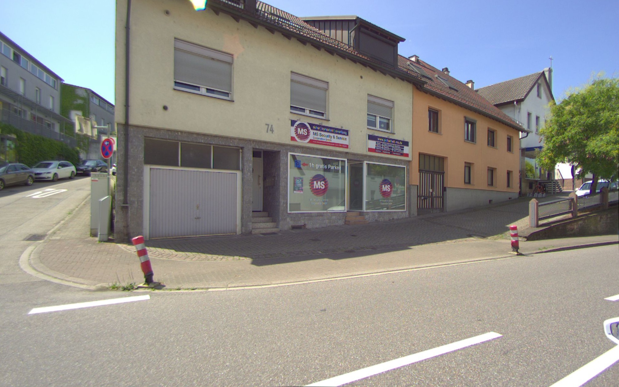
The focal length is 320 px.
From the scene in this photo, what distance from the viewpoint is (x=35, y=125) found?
31438 mm

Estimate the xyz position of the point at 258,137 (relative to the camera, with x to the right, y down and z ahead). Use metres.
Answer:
(-1.90, -1.97, 11.21)

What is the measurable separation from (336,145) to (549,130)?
37.8 ft

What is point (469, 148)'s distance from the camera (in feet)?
65.6

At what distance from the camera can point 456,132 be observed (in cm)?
1896

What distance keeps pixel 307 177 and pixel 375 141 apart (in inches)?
161

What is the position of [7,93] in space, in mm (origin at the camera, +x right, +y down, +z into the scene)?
(-25376, -8206, 26433)

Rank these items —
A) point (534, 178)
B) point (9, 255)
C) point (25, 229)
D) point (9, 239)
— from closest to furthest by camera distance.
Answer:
point (9, 255) → point (9, 239) → point (25, 229) → point (534, 178)

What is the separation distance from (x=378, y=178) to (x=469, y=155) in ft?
28.7

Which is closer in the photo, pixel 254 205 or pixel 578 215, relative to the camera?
pixel 254 205

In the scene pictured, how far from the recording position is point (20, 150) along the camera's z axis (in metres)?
25.3

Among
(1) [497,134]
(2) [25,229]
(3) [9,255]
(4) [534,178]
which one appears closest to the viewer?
(3) [9,255]

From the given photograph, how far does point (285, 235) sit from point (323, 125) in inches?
188

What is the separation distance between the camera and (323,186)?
42.6 feet

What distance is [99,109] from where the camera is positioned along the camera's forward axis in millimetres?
47639

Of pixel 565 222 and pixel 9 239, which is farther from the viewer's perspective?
pixel 565 222

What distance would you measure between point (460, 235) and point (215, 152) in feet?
30.8

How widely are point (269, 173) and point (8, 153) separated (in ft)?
81.8

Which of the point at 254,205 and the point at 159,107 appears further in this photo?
the point at 254,205

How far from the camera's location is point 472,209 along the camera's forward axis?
18355 mm

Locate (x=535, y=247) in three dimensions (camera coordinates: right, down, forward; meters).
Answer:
(7.23, 1.59, 10.28)

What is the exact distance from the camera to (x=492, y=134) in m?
22.8

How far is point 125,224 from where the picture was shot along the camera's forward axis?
8803mm
